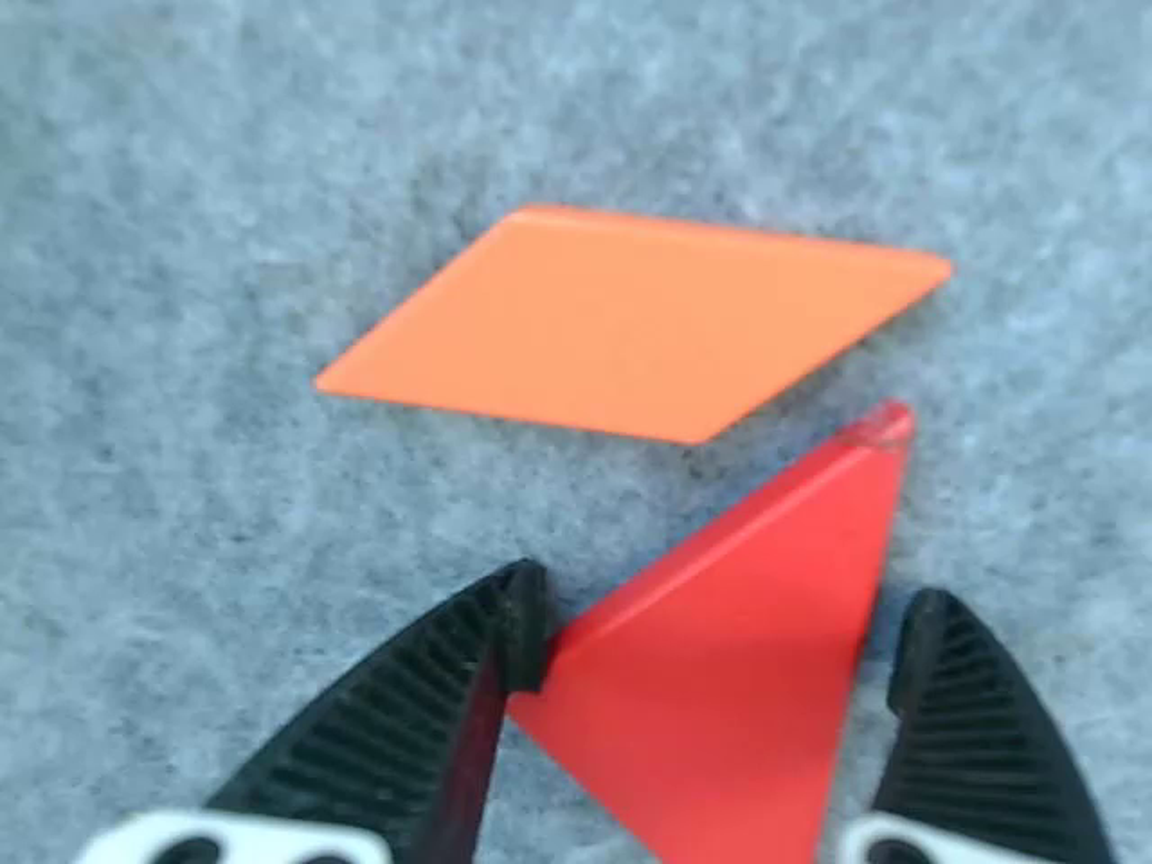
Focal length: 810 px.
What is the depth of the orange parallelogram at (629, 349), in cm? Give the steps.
Physical span ≈ 2.5 cm
Opposite edges: (619, 433), (646, 217)
Apparent span = √((646 − 619)² + (433 − 217)²) = 218 px
Depth = focal length × physical span / apparent span = 810 × 2.5 / 218 = 9.3 cm
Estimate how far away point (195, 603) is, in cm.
12.2
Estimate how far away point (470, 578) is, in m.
0.117
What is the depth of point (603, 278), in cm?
9.1
